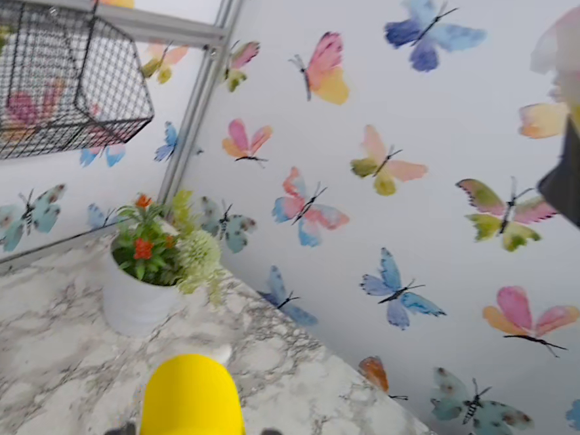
how far is it the spot at pixel (493, 32) to the spot at pixel (333, 329)
In centimeters, please.
Answer:
around 57.8 centimeters
Tell me the distance from the viewpoint to the spot at pixel (445, 319). In centimeters, please.
Answer:
around 88.7 centimeters
camera to the spot at pixel (272, 289) distance pls
In centimeters, please.
Answer:
around 102.0 centimeters
Which one's nearer, the spot at pixel (493, 32) or the spot at pixel (186, 136)?
Answer:
the spot at pixel (493, 32)
Would you say the spot at pixel (349, 378) sits under 46 centimeters away from the camera?
Answer:
nope
